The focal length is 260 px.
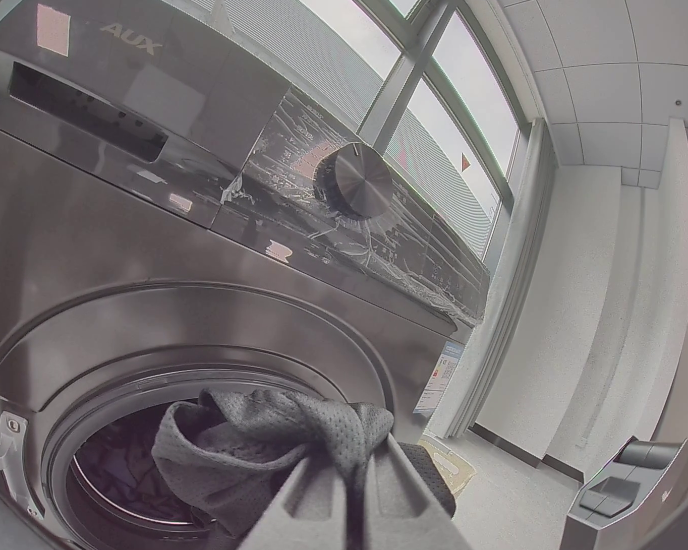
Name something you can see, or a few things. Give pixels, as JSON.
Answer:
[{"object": "garment", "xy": [267, 420]}]

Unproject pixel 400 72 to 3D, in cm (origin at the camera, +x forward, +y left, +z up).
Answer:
(104.1, -26.6, 96.1)

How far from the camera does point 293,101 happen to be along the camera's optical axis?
162 millimetres

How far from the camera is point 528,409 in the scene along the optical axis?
5.782ft

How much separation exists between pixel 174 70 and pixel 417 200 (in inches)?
8.80

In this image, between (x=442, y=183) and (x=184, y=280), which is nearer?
(x=184, y=280)

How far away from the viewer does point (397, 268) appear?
0.758 feet

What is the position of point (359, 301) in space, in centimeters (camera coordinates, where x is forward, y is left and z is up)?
(22.3, -1.3, -2.2)

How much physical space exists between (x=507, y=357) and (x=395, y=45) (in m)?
2.439

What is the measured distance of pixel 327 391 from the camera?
0.236 meters

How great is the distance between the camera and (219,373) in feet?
0.566

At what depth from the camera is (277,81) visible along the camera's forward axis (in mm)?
153

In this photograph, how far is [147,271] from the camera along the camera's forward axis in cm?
13.3

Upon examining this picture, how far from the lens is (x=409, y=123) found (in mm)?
1178

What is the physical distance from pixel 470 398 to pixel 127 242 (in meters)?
2.141

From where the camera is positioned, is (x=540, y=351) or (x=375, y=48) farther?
(x=540, y=351)

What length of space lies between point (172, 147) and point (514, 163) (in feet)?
8.629

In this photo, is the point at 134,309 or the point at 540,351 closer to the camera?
the point at 134,309
